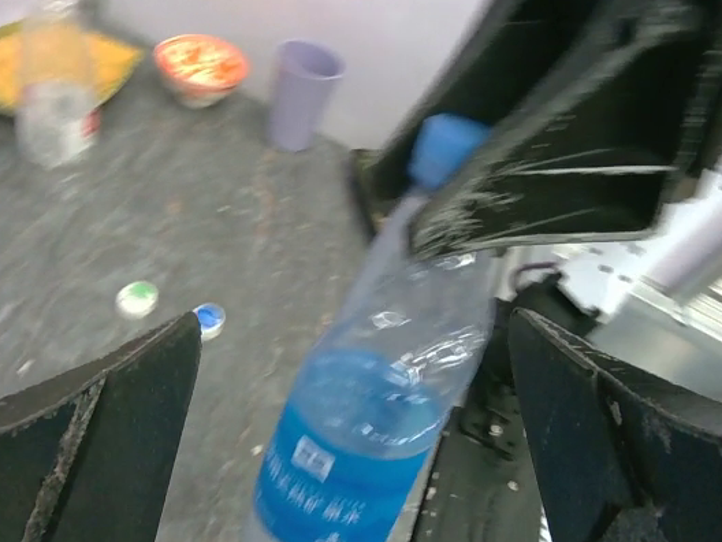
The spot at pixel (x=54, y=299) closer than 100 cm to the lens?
Yes

